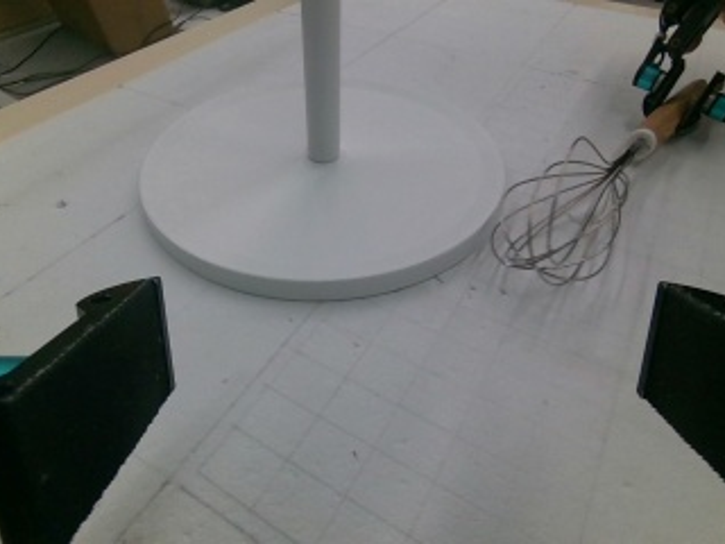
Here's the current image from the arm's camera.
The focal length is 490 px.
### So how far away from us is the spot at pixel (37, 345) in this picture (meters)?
Close to 0.202 m.

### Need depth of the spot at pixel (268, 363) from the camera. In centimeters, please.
Maybe 19.8 cm.

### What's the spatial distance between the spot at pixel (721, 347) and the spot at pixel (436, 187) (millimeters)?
approx 202 mm

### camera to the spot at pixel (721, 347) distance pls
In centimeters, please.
About 7.7 cm from the camera.

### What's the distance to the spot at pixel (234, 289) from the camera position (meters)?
Roughly 0.226 m from the viewpoint.

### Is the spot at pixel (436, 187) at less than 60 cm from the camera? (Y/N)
Y

